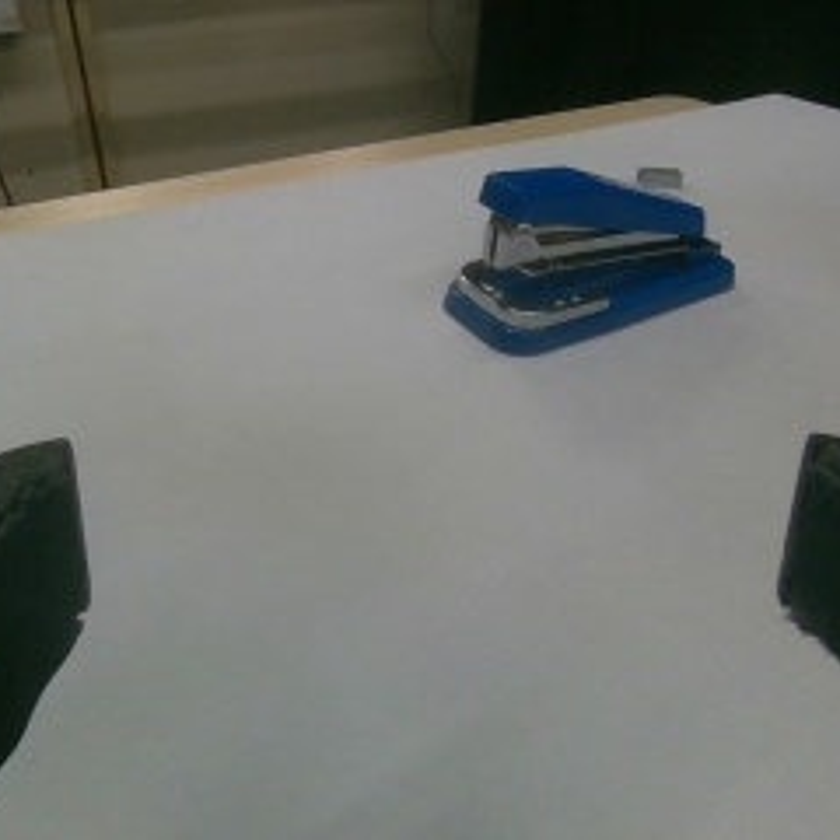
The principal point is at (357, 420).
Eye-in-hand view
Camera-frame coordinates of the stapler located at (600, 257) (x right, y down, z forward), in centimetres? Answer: (10.1, -6.8, 31.7)
